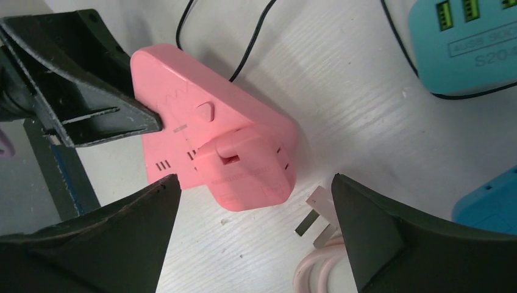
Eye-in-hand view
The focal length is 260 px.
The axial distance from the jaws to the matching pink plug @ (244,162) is 2.2 centimeters.
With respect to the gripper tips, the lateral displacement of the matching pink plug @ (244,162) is 0.8 centimeters left.
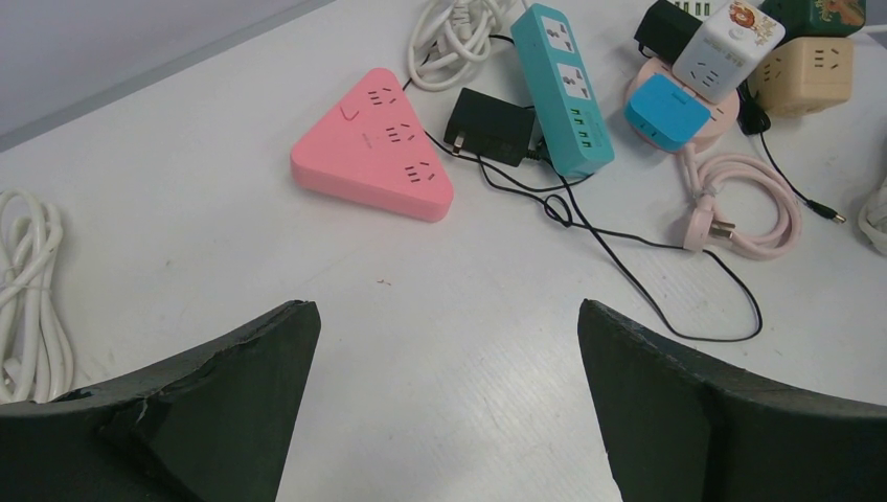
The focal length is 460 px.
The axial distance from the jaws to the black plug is 26.1 centimeters.
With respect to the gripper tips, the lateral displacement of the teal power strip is 10.1 centimeters right.
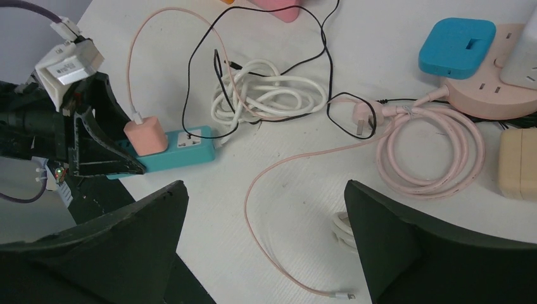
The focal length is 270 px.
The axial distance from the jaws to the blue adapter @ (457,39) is 18.4 centimeters.
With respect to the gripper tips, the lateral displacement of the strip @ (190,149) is 10.5 centimeters left.
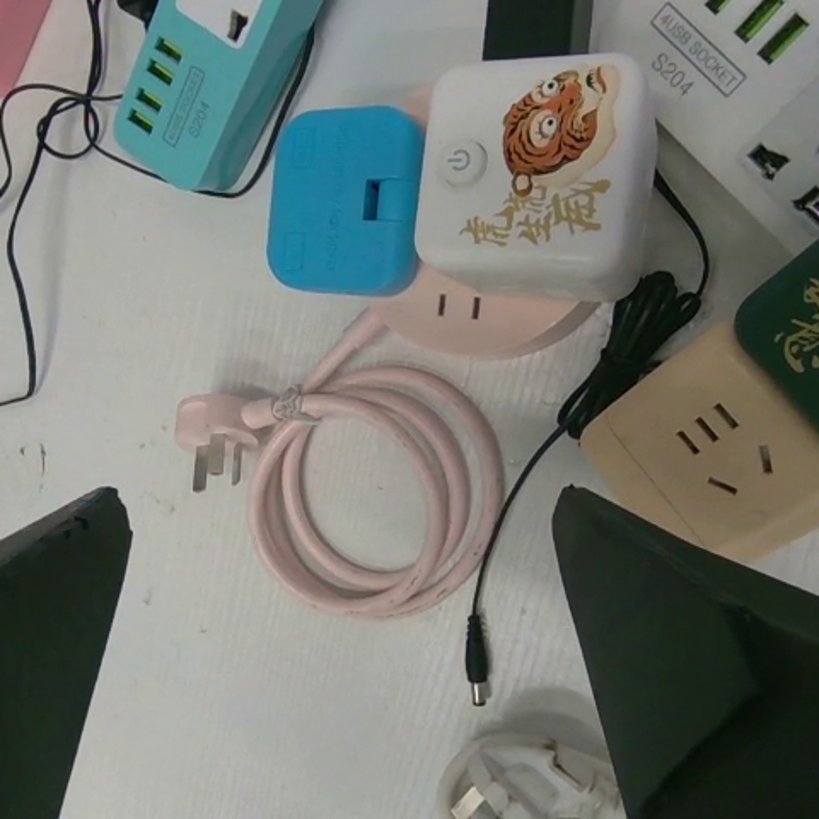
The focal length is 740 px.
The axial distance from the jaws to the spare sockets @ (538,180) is 8.6 centimeters.
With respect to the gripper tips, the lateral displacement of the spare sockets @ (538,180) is 5.0 centimeters right.
